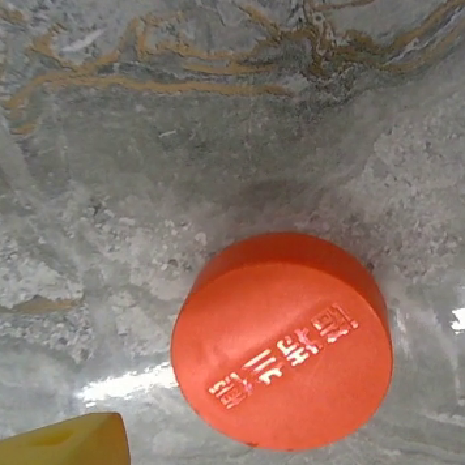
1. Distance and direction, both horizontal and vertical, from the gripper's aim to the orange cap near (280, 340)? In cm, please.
Left: 0.5cm / up: 0.4cm
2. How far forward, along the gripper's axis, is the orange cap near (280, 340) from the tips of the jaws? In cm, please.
2.3cm
